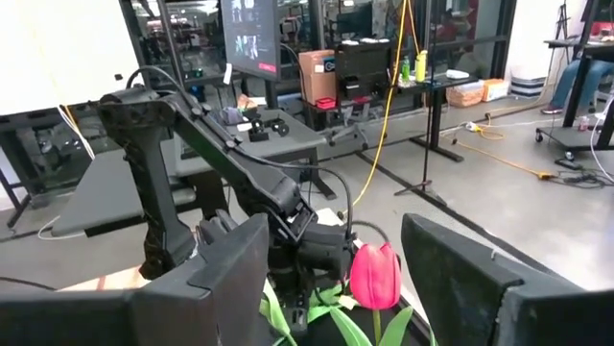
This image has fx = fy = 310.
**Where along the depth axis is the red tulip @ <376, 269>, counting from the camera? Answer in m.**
Approximately 0.212 m

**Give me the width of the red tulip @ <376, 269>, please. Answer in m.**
Approximately 0.034 m

